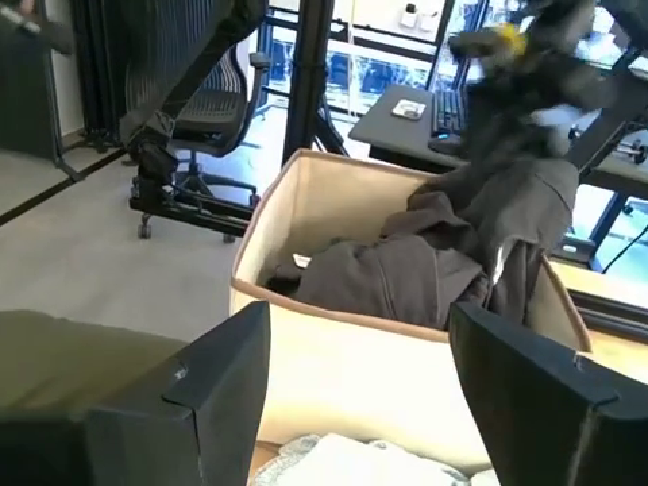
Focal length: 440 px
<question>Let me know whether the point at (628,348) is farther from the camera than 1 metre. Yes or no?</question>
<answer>No</answer>
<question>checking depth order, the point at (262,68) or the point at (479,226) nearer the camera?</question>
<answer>The point at (479,226)</answer>
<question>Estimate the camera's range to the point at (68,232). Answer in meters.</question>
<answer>2.16 metres</answer>
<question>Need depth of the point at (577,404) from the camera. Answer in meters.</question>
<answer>0.06 metres</answer>
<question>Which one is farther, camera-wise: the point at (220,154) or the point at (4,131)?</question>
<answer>The point at (4,131)</answer>
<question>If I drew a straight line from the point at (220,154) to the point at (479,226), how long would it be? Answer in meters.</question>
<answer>1.93 metres</answer>
